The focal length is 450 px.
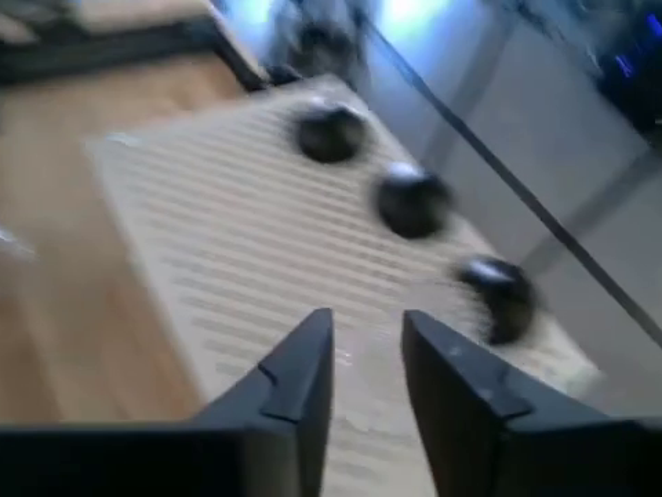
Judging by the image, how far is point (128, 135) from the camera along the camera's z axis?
0.325 m

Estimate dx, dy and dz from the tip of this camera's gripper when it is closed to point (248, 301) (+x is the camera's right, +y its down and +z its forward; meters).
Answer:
(-0.061, 0.014, 0.164)

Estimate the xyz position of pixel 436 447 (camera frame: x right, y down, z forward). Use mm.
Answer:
(19, 36, 81)

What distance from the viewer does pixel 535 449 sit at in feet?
0.163

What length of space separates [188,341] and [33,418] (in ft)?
0.672

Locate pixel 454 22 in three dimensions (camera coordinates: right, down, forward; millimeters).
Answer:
(711, -1300, 2561)

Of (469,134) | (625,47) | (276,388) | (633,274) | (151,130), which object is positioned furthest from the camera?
(625,47)

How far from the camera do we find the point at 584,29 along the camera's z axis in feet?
9.263

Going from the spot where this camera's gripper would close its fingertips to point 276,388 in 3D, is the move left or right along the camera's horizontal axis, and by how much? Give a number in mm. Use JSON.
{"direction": "left", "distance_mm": 19}

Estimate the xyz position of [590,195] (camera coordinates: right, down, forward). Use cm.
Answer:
(113.2, -23.1, 193.1)

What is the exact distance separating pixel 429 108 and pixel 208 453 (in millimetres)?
2185

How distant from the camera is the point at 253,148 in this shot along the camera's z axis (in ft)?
1.125

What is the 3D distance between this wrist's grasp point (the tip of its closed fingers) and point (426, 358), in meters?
0.026

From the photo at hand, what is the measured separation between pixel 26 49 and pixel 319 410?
0.677 meters

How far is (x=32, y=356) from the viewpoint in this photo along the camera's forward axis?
1.241 ft

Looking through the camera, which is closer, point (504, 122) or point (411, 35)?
point (504, 122)

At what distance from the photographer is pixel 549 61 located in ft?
8.244

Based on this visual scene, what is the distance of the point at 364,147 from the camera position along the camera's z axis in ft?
1.156

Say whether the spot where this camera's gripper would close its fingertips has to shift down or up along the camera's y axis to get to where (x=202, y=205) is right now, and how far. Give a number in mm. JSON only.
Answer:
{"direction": "up", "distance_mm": 48}

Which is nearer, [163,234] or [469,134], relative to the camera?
[163,234]

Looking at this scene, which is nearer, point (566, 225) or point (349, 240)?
point (349, 240)

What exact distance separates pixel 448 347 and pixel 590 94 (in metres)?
2.828

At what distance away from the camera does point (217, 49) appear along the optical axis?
2.094 ft

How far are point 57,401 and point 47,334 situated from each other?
6.1 cm

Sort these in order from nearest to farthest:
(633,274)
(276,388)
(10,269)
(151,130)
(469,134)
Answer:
(276,388) < (151,130) < (10,269) < (633,274) < (469,134)

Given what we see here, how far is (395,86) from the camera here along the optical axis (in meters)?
2.110

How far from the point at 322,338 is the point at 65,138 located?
544 millimetres
